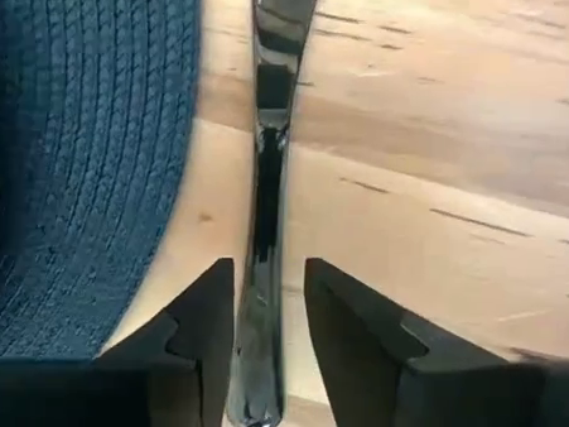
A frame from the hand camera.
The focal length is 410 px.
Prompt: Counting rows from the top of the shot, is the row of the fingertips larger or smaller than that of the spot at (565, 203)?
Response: larger

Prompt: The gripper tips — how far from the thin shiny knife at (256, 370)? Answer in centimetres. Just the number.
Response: 5.5

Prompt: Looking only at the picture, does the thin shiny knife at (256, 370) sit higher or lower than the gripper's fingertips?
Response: lower

